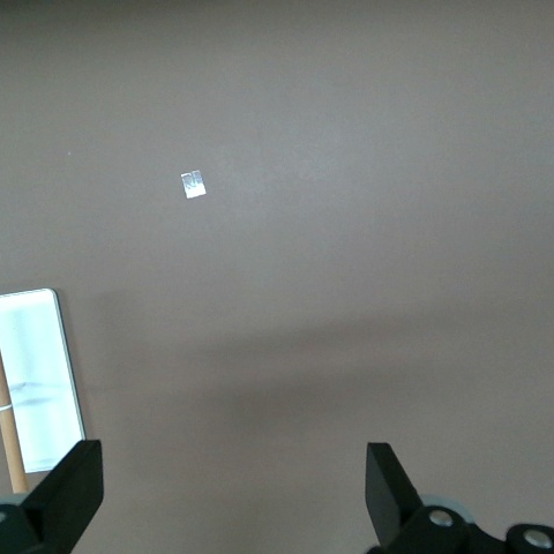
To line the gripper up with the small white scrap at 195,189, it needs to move 7.7 cm left.
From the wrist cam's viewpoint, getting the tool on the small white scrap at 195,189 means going up.
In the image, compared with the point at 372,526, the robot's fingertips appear higher.
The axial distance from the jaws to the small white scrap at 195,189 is 41.0 cm.
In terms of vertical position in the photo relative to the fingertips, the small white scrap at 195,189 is further up.
